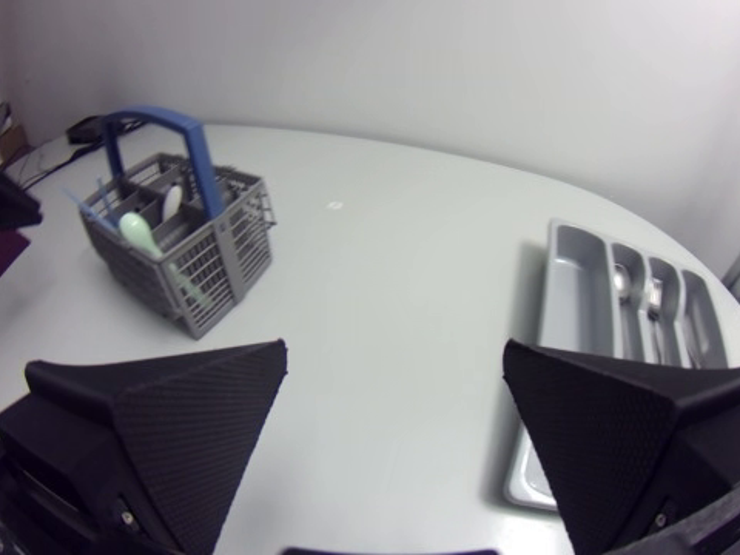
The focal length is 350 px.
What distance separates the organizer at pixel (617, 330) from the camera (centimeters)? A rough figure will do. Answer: 29 centimeters.
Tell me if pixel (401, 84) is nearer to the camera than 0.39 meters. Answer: No.
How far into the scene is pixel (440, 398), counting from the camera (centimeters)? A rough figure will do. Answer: 31 centimeters.
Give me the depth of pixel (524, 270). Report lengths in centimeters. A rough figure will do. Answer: 43 centimeters.
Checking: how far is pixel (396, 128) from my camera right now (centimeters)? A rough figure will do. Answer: 69 centimeters.
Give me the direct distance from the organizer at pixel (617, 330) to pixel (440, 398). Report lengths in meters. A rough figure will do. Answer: 0.20 meters.
